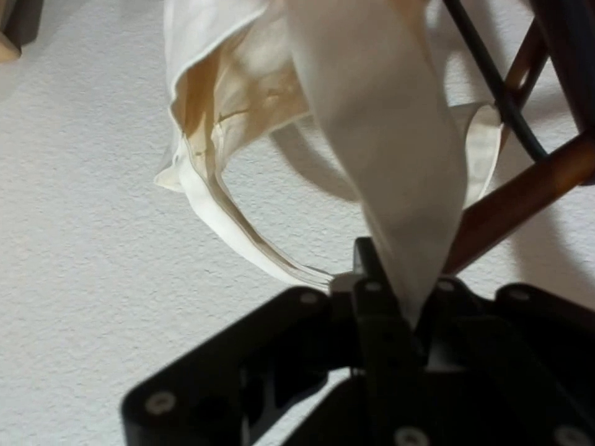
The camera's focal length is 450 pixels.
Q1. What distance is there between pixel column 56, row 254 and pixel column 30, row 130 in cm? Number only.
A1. 21.4

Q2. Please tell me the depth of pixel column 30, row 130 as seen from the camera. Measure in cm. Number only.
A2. 62.9

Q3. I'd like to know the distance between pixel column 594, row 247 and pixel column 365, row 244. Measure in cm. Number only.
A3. 35.0

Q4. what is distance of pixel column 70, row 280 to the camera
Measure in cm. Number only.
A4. 50.6

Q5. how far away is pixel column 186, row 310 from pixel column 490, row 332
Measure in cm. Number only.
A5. 39.9

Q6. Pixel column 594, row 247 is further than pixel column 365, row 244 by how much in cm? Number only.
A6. 25.0

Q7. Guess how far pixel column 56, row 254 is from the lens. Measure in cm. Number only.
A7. 52.6

